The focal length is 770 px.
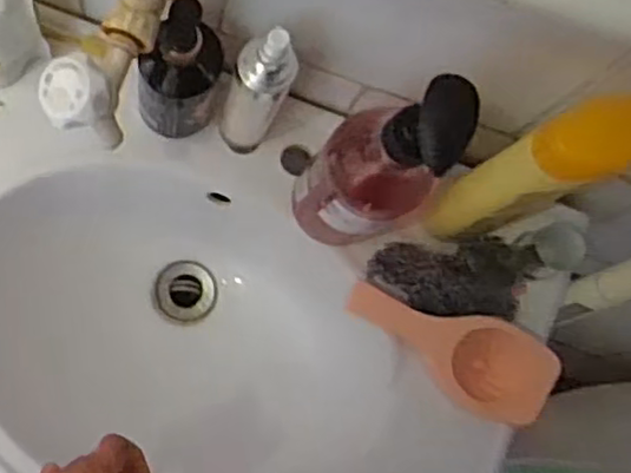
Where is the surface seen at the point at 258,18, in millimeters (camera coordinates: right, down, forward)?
(-47, -162, 592)

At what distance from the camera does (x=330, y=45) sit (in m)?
0.595

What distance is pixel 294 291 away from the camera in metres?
0.707

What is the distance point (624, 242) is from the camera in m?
0.740

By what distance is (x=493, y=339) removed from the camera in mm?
656

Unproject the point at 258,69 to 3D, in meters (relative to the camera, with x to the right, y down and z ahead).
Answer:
(-0.045, -0.119, 0.566)

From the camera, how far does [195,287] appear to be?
0.783 m

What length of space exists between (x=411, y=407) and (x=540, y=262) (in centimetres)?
15.6

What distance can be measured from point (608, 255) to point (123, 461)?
1.611 feet

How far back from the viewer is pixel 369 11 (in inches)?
22.07

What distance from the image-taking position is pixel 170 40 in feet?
1.733

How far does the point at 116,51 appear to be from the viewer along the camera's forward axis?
1.720ft

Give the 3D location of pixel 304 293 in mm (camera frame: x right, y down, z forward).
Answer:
(-14, 51, 703)

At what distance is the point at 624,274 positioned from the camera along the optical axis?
2.154 feet
